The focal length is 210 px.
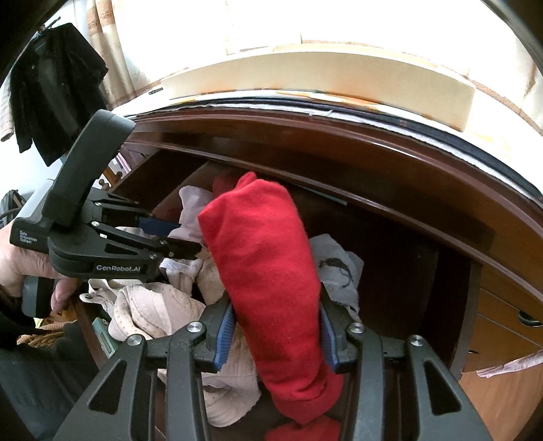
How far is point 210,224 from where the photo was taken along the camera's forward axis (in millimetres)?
94

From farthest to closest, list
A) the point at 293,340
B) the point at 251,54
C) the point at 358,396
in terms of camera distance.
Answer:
1. the point at 251,54
2. the point at 293,340
3. the point at 358,396

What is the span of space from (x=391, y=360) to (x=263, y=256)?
0.071 meters

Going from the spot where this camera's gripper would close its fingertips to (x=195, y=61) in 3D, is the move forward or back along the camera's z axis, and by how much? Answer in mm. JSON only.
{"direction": "forward", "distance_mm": 458}

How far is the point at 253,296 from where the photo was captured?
90 mm

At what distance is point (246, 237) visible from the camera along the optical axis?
9.0cm

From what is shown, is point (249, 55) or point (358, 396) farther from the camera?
point (249, 55)

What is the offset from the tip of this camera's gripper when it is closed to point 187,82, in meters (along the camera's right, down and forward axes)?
(-0.093, -0.196, 0.037)

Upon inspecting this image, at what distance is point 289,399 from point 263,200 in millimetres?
110

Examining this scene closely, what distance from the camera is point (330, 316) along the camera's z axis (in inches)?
3.37

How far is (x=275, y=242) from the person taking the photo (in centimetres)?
9.1

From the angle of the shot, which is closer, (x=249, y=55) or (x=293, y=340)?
(x=293, y=340)

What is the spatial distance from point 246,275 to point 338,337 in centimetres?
4.7

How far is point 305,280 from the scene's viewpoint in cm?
9.2

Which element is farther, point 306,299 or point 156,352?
point 306,299

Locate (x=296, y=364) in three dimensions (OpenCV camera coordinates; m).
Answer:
(0.011, 0.065, 0.088)

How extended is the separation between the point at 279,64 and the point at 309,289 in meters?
0.159

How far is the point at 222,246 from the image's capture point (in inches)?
3.63

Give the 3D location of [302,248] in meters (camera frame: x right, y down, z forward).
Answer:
(0.014, 0.007, 0.097)

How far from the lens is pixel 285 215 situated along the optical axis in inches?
3.78

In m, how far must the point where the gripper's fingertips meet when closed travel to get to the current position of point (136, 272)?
0.112

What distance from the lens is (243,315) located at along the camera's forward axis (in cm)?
9.3

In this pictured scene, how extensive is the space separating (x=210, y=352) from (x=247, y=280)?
0.036 m

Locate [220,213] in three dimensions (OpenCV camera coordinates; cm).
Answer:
(-2.4, -0.9, 9.3)

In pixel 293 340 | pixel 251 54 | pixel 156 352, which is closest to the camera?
pixel 156 352

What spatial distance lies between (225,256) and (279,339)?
1.81 inches

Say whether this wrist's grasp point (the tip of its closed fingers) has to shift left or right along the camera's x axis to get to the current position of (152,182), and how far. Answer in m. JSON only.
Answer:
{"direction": "left", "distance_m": 0.203}
